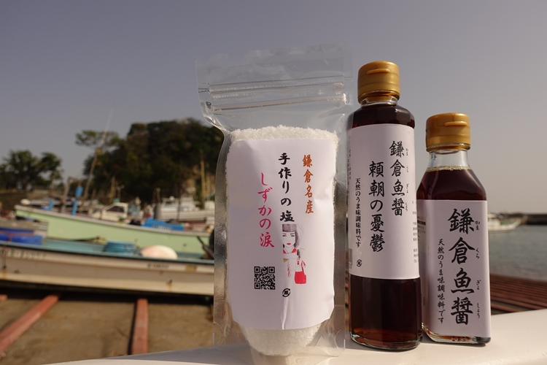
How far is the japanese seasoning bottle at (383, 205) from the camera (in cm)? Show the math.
Endpoints: (381, 62), (385, 349)
Real size: about 20.5 cm
Size in the image = sqrt((385 - 381)^2 + (349 - 62)^2) = 287 px
Focal length: about 360 px
Distance from the camera = focal length * real size / size in the image = 360 * 20.5 / 287 = 25.7 cm
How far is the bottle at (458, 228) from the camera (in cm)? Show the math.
Endpoints: (448, 112), (457, 342)
Real size: about 16.6 cm
Size in the image = sqrt((457 - 448)^2 + (342 - 112)^2) = 230 px
Distance from the camera = focal length * real size / size in the image = 360 * 16.6 / 230 = 26.0 cm
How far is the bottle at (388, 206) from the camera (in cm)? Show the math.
Endpoints: (384, 62), (384, 350)
Real size: about 20.5 cm
Size in the image = 350 - 62 = 288 px
Distance from the camera = focal length * real size / size in the image = 360 * 20.5 / 288 = 25.6 cm
